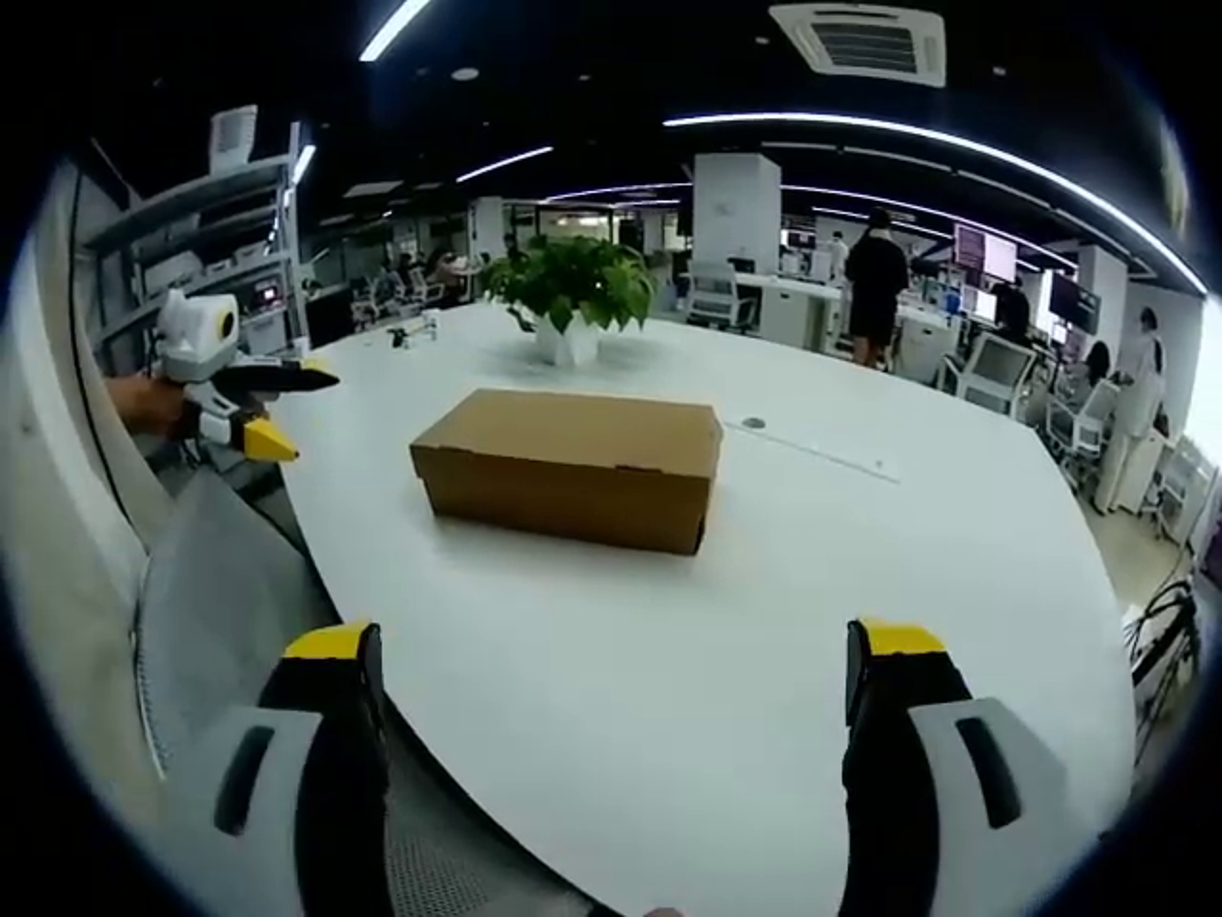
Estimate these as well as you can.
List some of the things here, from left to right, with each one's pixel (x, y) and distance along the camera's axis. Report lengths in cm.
- gray office chair: [422, 293], 525.2 cm
- green potted plant: [564, 293], 75.2 cm
- brown cardboard box: [608, 470], 33.9 cm
- gray office chair: [715, 297], 326.7 cm

